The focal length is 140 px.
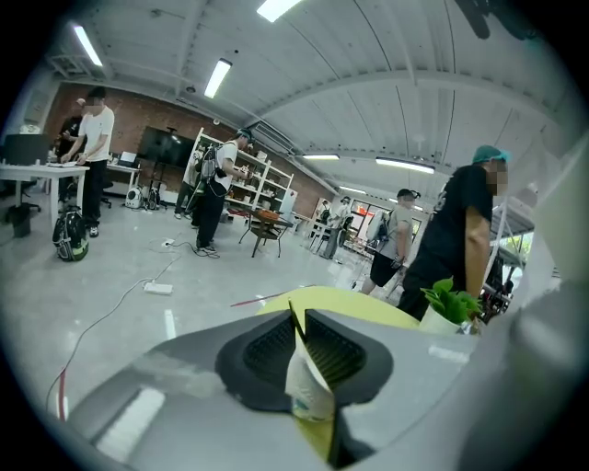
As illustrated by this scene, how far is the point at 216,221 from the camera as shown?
5.438 feet

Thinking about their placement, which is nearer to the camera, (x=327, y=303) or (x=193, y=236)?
(x=327, y=303)

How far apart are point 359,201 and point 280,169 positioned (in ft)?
9.84

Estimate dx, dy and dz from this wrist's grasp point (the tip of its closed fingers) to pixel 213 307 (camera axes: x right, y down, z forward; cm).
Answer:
(-66.0, 49.6, 81.1)

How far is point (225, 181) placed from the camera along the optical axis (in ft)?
5.17

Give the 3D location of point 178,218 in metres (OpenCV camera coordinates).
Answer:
(-2.318, -0.373, 2.223)

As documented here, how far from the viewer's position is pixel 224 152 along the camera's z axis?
1428 millimetres

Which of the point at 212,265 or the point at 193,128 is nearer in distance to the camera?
the point at 212,265

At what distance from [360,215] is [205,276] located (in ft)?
15.83

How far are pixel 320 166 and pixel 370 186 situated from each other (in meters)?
1.91

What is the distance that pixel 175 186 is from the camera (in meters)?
2.73

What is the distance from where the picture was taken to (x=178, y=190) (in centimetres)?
281.3

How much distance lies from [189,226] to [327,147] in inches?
149.95

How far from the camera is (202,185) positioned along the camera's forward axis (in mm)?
1461

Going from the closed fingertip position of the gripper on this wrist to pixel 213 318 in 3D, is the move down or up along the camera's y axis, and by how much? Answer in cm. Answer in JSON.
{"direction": "down", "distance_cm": 53.3}

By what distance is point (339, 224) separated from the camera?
3.27 metres

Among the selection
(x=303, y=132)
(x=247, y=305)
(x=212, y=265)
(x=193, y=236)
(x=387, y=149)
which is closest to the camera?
(x=247, y=305)

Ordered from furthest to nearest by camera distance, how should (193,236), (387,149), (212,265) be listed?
(387,149) > (193,236) > (212,265)

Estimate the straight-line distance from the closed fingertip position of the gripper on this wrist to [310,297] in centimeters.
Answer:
29.7

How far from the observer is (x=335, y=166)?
423.9 centimetres

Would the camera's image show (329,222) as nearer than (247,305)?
No

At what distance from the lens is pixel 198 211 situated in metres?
2.11

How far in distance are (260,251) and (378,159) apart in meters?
2.85

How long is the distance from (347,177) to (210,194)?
467.2 cm

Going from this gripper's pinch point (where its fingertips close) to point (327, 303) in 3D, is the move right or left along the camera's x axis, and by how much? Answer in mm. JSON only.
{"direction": "right", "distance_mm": 78}

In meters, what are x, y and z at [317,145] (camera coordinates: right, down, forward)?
(0.578, -2.612, 3.510)

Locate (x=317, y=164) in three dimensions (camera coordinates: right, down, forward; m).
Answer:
(0.736, -2.658, 4.656)
